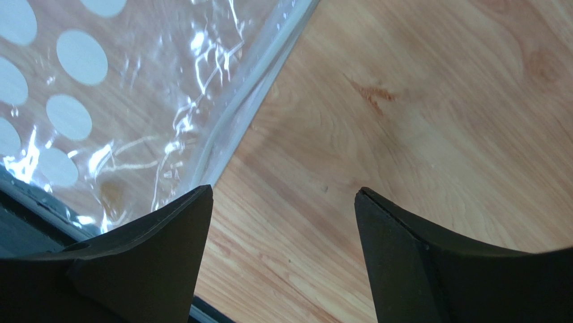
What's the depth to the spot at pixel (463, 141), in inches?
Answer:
5.9 inches.
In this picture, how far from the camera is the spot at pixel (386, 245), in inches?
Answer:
4.0 inches.
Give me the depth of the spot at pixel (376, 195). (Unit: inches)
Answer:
5.1 inches.
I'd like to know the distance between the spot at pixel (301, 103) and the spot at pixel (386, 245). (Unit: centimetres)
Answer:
8.5 centimetres.
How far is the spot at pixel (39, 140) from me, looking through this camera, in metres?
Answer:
0.191 metres.
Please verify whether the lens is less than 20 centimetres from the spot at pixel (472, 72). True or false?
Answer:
True.
